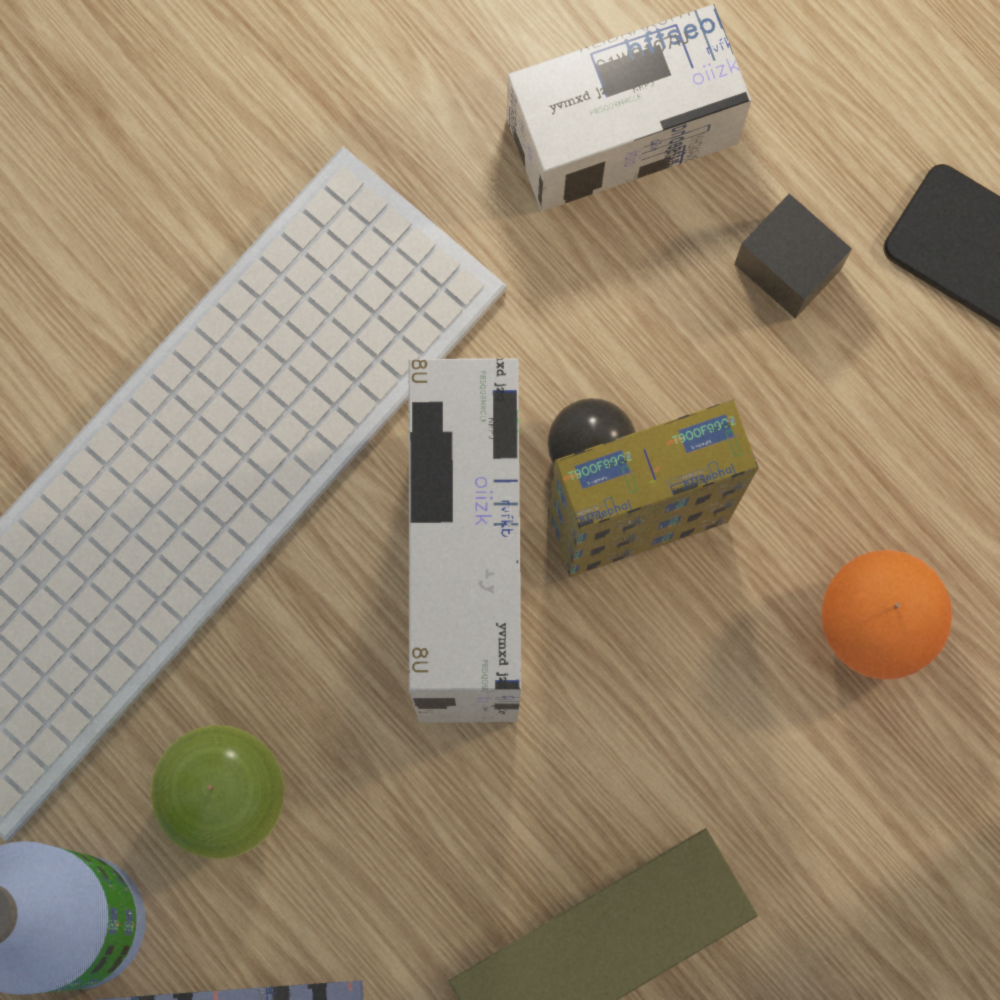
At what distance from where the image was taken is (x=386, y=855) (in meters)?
1.512

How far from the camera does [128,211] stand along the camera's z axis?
1.576 m

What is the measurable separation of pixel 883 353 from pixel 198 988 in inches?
21.46

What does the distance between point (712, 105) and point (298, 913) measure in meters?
0.519

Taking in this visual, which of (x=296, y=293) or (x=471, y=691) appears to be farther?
(x=296, y=293)

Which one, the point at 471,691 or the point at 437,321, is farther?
the point at 437,321

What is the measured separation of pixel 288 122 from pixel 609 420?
27.5 centimetres

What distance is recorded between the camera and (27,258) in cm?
157.1

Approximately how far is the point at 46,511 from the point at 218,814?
21.4 cm

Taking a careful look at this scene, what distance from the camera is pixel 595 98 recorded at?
4.927 ft

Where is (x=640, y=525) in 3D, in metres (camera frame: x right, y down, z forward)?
(0.076, 0.014, 1.427)

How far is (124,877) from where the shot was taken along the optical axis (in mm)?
1480

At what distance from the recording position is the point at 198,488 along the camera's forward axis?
1530mm

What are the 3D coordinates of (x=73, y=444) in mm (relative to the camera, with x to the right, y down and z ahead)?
(-249, -32, 1537)

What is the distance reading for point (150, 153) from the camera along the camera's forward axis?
158.2 cm

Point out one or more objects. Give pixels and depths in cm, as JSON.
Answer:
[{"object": "box", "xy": [627, 107], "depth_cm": 150.1}]

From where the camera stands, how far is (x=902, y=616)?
146.8 cm

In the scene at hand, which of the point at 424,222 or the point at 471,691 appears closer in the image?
the point at 471,691
